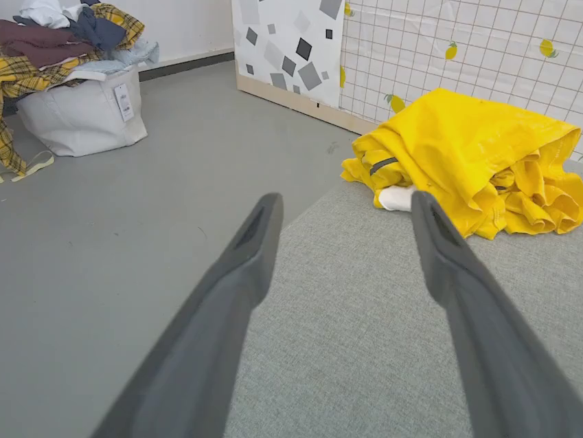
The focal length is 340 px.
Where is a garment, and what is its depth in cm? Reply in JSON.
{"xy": [49, 45], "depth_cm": 88.1}
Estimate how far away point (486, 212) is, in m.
0.306
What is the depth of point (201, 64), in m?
1.873
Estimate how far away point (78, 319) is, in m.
0.646
